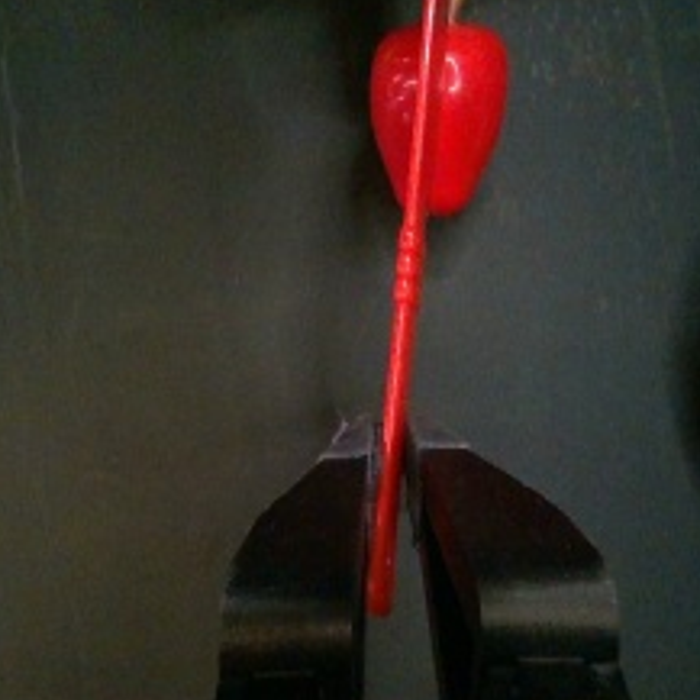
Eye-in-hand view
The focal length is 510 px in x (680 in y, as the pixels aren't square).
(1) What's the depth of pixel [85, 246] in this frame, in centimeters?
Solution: Roughly 24.1 cm.
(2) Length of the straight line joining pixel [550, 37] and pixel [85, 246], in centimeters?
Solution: I'd say 23.5 cm.
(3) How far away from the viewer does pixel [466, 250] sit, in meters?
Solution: Estimated at 0.237 m.
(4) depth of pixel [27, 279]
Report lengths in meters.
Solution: Roughly 0.241 m from the viewpoint.
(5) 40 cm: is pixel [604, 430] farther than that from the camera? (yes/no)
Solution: No
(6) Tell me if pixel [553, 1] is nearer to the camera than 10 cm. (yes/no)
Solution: No
